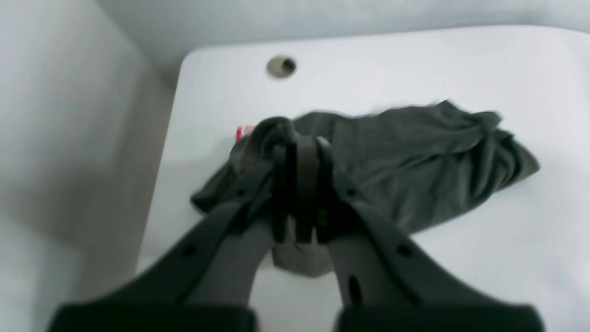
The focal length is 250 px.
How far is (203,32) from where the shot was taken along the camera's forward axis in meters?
0.572

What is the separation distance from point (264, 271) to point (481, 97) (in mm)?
465

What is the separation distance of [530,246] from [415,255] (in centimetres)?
41.3

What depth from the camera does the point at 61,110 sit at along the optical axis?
424 mm

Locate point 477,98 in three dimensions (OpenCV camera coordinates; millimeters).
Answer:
(309, -121, 433)

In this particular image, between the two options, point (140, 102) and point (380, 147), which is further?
point (140, 102)

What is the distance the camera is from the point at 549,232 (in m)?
0.346

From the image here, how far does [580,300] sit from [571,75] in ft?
1.214

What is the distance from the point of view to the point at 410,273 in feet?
0.184

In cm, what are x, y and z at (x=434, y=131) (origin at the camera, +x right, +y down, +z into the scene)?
(22.2, -6.1, 41.1)

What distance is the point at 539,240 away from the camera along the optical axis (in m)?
0.344

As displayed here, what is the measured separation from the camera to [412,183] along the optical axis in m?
0.386

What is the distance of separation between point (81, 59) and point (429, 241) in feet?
2.203

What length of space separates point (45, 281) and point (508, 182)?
29.34 inches

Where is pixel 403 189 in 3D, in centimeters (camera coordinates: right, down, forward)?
(16.0, 3.2, 38.6)

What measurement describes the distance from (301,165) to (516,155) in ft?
1.386

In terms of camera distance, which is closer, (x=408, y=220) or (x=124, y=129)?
(x=408, y=220)

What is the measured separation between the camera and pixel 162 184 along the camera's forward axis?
44.2cm

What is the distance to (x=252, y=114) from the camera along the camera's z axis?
0.479 meters

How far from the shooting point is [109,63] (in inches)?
20.07

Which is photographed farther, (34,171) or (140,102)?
(140,102)
